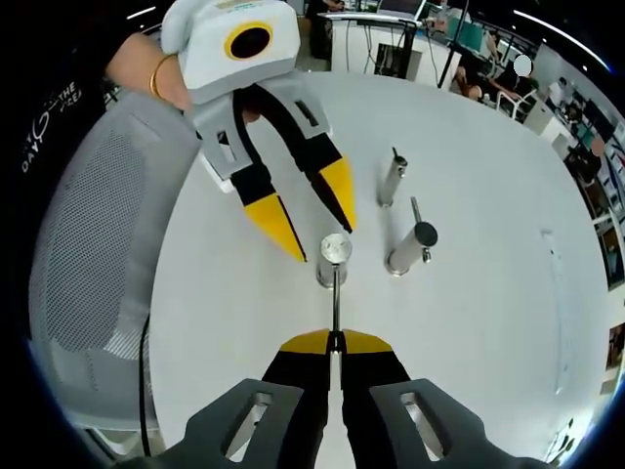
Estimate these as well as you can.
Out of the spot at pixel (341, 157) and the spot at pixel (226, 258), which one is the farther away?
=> The spot at pixel (226, 258).
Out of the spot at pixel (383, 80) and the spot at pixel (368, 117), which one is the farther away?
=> The spot at pixel (383, 80).
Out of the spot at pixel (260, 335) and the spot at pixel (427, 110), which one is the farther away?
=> The spot at pixel (427, 110).
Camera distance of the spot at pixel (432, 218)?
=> Around 21.0cm.
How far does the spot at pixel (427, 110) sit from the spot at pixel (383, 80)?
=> Around 15.0cm.
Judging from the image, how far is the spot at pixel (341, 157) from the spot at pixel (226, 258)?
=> Around 14.4cm.
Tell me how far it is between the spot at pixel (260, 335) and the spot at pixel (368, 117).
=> Around 33.5cm.
